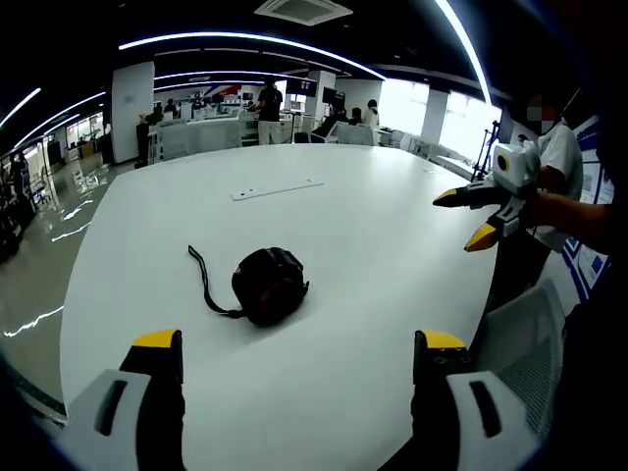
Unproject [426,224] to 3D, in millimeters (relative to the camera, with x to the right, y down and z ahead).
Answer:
(347, -40, 531)

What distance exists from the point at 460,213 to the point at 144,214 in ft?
3.533

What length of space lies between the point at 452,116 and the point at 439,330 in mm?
6180

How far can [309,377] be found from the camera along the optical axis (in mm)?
196

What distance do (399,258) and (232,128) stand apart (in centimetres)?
105.3

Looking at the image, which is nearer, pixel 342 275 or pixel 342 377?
pixel 342 377

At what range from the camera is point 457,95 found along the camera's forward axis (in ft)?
11.305

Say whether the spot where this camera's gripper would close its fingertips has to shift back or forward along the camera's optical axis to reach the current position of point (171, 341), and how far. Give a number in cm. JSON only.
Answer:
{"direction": "back", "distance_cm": 4.3}

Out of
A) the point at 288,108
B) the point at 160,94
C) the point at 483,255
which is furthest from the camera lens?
the point at 160,94

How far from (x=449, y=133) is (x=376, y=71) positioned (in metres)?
2.966

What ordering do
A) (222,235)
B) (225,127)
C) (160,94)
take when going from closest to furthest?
(222,235), (225,127), (160,94)

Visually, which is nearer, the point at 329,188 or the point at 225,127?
the point at 329,188

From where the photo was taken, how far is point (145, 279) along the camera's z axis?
264 millimetres

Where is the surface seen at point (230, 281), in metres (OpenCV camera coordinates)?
(-0.117, 0.066, 0.297)

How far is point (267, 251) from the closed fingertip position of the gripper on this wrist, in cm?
13.8

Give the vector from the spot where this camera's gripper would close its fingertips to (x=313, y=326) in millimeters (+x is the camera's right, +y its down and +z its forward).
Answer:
(5, 57, 139)

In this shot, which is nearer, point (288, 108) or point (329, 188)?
point (329, 188)

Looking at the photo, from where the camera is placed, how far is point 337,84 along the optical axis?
6.018 m

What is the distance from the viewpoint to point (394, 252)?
0.403 m

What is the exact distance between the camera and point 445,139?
4.215m

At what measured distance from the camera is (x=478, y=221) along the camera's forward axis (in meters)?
0.645

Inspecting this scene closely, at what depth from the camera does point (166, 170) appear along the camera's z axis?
68.0cm

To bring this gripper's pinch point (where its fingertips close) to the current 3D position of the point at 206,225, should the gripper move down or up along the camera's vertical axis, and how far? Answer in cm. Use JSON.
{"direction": "up", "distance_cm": 8.6}

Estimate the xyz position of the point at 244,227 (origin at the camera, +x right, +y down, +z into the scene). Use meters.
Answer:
(-0.128, -0.023, 0.414)

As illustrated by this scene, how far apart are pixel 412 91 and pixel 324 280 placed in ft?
22.220

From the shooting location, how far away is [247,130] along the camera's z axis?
3.052 metres

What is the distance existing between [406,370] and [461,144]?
601.5 cm
